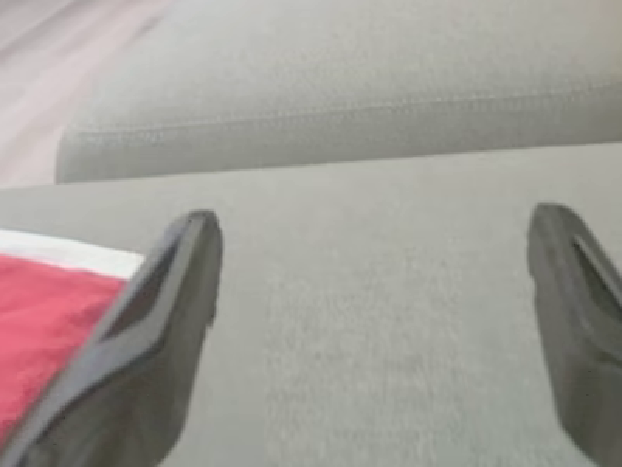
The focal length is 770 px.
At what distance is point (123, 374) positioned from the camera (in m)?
0.082

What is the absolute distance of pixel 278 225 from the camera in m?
0.388

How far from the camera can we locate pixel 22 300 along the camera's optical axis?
0.982 ft

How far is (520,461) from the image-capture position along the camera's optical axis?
0.236 metres

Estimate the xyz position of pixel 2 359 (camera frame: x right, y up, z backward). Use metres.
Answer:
(-0.106, -0.043, -0.276)

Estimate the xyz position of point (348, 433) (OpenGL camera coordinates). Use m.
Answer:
(0.013, -0.066, -0.259)

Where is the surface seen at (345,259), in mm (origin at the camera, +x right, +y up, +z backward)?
(16, -12, -347)

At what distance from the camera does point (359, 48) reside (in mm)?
645

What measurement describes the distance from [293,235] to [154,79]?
0.371m

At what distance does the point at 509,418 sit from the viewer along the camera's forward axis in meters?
0.250

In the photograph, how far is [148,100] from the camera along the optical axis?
0.674 m

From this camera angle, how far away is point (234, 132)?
2.066ft

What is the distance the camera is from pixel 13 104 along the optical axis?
1790mm
